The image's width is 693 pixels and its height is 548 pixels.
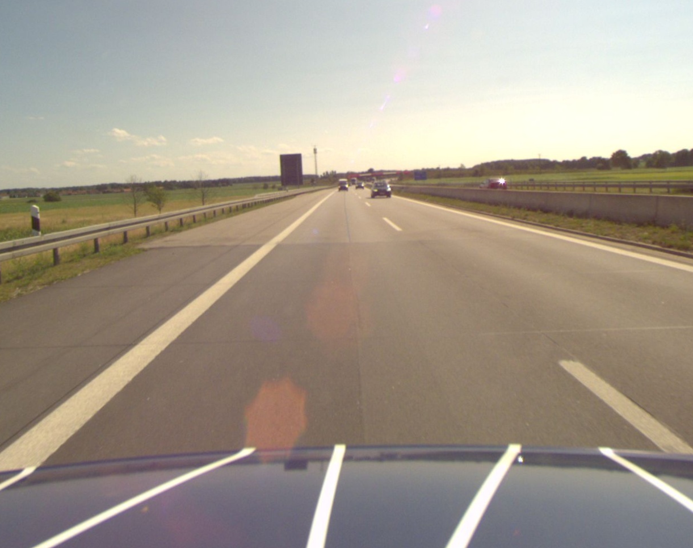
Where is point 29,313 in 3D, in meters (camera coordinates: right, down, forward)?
(-4.34, 0.51, 7.19)

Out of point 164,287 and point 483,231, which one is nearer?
point 164,287

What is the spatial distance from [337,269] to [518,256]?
3.99m

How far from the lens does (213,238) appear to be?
1608 cm

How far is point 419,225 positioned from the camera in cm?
1910

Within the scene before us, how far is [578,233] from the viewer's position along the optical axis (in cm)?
1460

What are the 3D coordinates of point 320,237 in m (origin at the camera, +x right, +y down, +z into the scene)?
(-0.79, -1.14, 15.68)

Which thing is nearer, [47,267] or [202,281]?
[202,281]

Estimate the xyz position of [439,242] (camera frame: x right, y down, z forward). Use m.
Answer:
(2.44, -0.87, 13.73)

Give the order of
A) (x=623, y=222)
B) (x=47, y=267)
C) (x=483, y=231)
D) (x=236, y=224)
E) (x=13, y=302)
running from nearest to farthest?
(x=13, y=302) → (x=47, y=267) → (x=623, y=222) → (x=483, y=231) → (x=236, y=224)

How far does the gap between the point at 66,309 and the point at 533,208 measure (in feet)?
60.1

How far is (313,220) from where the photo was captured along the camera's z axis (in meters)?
22.5

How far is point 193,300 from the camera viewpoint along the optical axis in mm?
7749

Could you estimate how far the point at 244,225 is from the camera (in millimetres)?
20904

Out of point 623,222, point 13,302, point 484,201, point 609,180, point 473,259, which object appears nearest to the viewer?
point 13,302

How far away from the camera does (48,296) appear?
27.1ft

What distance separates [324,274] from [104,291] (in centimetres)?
368

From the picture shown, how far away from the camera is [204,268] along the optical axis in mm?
10493

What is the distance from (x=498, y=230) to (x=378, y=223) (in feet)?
18.5

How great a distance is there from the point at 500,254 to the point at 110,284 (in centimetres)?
771

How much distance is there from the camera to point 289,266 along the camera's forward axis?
34.1 feet

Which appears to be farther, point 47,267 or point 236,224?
point 236,224

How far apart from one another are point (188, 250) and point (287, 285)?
588cm
